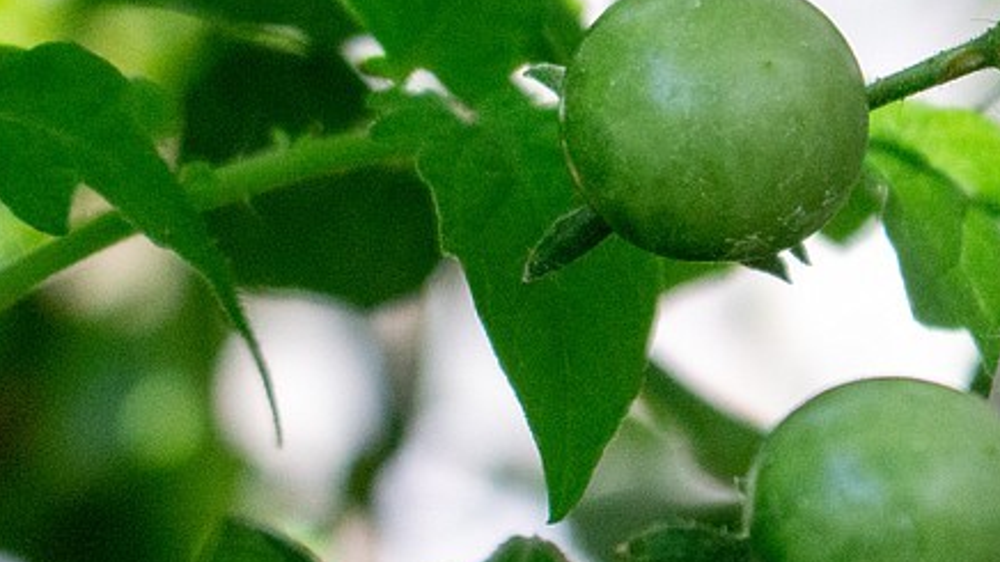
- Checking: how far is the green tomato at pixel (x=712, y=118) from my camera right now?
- 322 mm, roughly.
